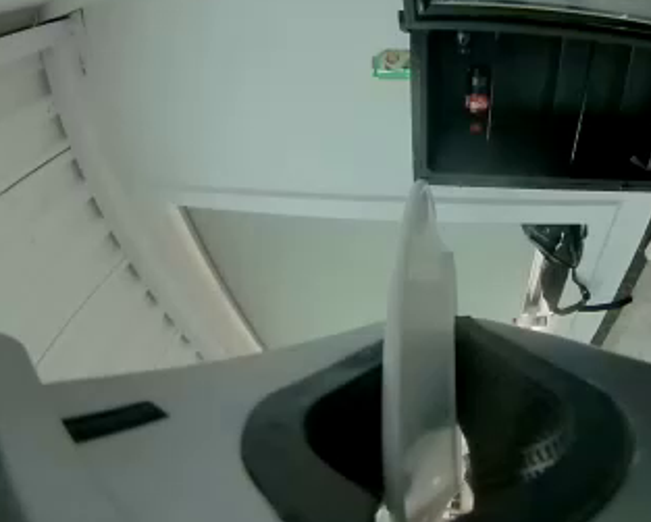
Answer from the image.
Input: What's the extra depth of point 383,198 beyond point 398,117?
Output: About 27.9 cm.
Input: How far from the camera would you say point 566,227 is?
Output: That's 100.3 cm.
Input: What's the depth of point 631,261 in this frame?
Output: I'd estimate 97.5 cm.
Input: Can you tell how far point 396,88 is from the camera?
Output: Looks like 86.8 cm.
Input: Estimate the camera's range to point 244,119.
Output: 118.5 cm, roughly.
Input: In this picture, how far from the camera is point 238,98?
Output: Approximately 112.7 cm.
